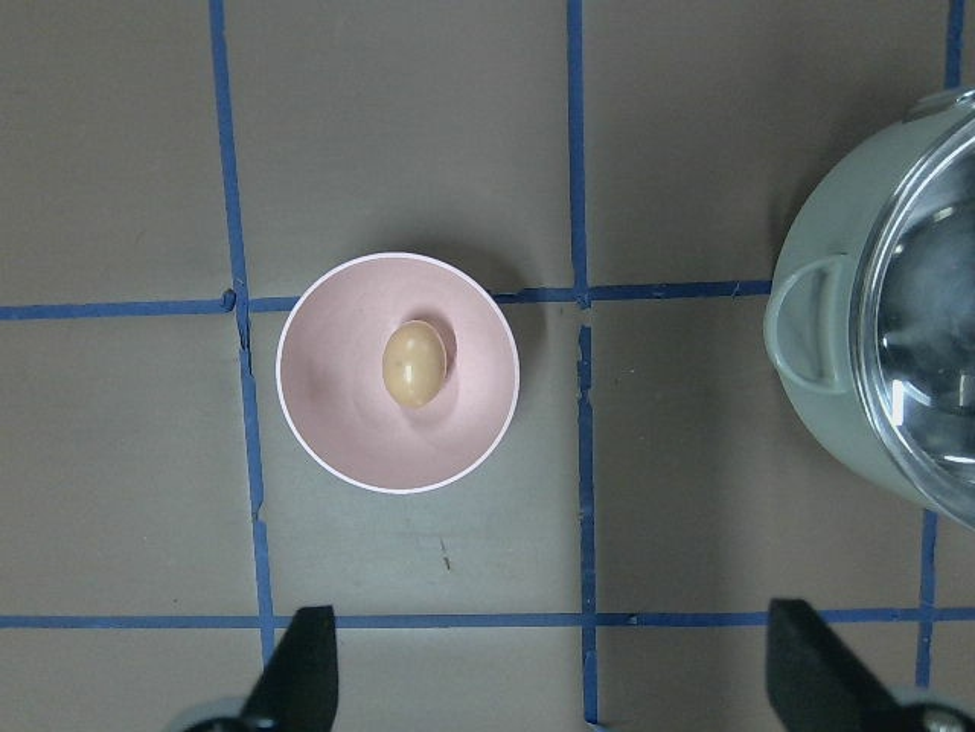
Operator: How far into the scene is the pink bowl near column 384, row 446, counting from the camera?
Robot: 472 millimetres
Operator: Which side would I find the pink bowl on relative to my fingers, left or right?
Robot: Left
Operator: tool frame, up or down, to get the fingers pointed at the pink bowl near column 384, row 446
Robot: Down
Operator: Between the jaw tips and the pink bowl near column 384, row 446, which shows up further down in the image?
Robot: The jaw tips
